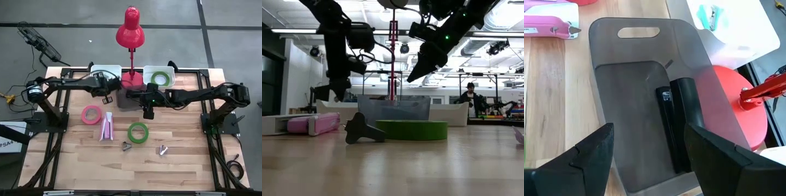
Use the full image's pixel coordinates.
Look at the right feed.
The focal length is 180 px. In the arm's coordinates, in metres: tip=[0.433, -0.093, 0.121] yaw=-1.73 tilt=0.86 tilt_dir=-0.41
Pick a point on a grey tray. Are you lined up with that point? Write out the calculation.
Grey tray: pixel (637, 71)
Going straight down, the gripper lands at: (614, 157)
Error right in the image ≈ 0.026 m
Error up in the image ≈ 0.128 m
Image right, in the arm's axes = (cos(yaw), sin(yaw)) = (cos(-1.73), sin(-1.73)) = (-0.159, -0.987)
Image up, in the arm's axes = (-sin(yaw), cos(yaw)) = (0.987, -0.159)
Move = error right * image right + error up * image up = 0.026 * (-0.159, -0.987) + 0.128 * (0.987, -0.159) = (0.122, -0.046) m
New position = tip + move = (0.433, -0.093) + (0.122, -0.046) = (0.555, -0.139) m
Distance to move = sqrt(0.122^2 + (-0.046)^2) = 0.130 m
Lined up (within 0.02 m)? 0.130 >= 0.02, so no
